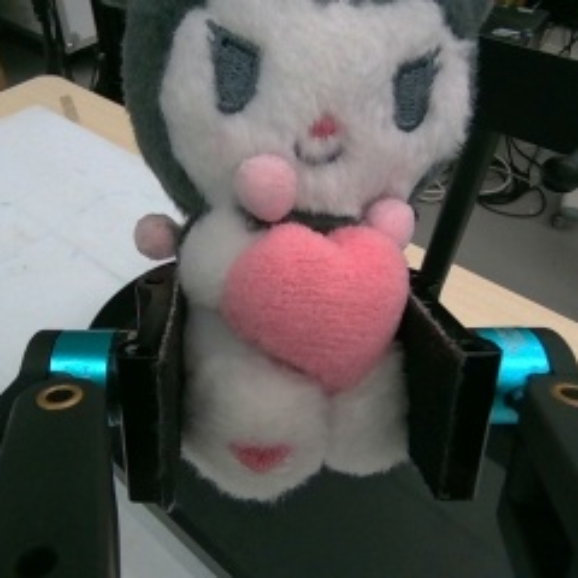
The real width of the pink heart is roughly 27 mm.
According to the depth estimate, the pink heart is 77 mm from the camera.
